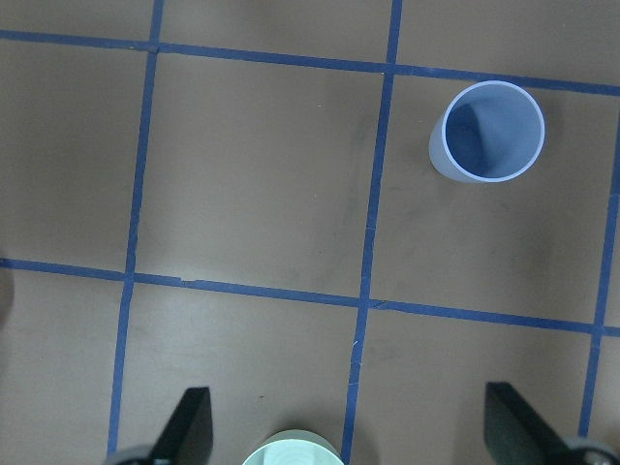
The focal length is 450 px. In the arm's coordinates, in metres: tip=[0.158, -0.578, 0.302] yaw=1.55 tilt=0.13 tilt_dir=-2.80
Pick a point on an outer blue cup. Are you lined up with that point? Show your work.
Outer blue cup: pixel (487, 138)
Where the gripper would land: (339, 297)
Offset right in the picture ≈ 0.146 m
Offset up in the picture ≈ 0.156 m
Picture right, in the arm's axes = (cos(yaw), sin(yaw)) = (cos(1.55), sin(1.55)) = (0.021, 1.000)
Picture up, in the arm's axes = (-sin(yaw), cos(yaw)) = (-1.000, 0.021)
Move = offset right × picture right + offset up × picture up = 0.146 × (0.021, 1.000) + 0.156 × (-1.000, 0.021) = (-0.153, 0.149) m
Goal = tip + move = (0.158, -0.578) + (-0.153, 0.149) = (0.005, -0.429) m
Distance to move = √((-0.153)² + 0.149²) = 0.214 m
Lined up (within 0.02 m)? 0.214 ≥ 0.02, so no
